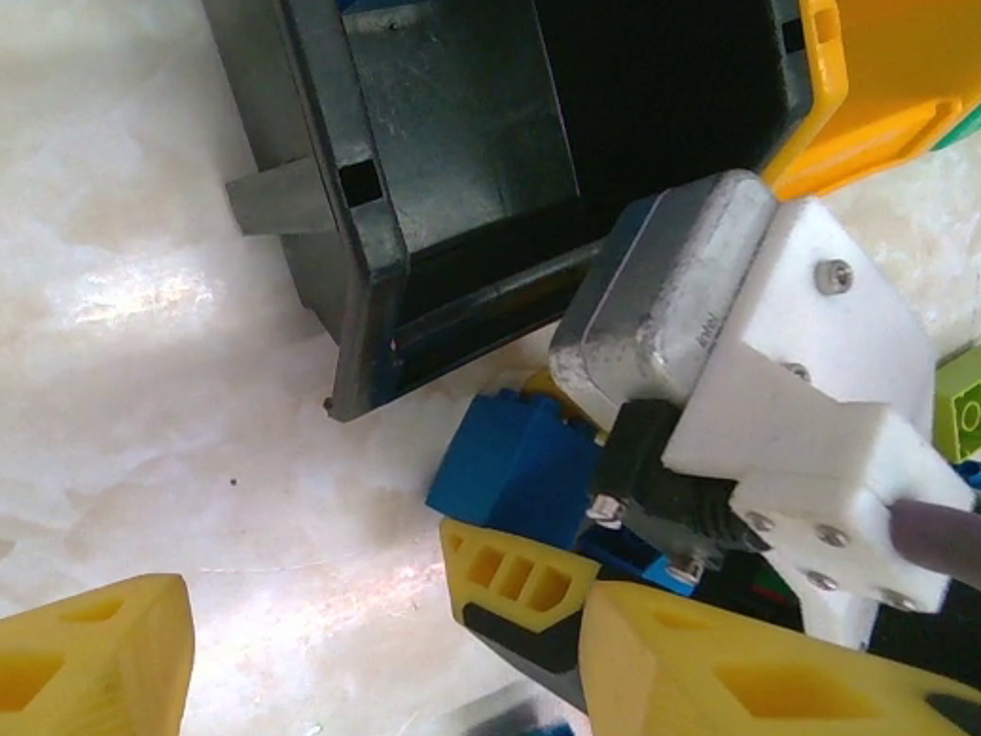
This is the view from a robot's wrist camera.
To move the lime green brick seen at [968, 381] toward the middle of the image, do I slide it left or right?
left
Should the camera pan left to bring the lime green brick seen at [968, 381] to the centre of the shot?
no
